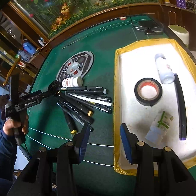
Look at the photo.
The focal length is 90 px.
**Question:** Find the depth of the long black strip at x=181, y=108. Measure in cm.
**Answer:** approximately 12.6cm

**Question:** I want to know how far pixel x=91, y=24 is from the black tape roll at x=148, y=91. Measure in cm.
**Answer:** approximately 130.6cm

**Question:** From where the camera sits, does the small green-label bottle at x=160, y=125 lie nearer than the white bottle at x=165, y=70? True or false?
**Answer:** true

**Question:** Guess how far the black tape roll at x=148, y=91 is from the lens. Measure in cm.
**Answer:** approximately 17.9cm

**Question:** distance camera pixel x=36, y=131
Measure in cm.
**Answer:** approximately 32.0cm

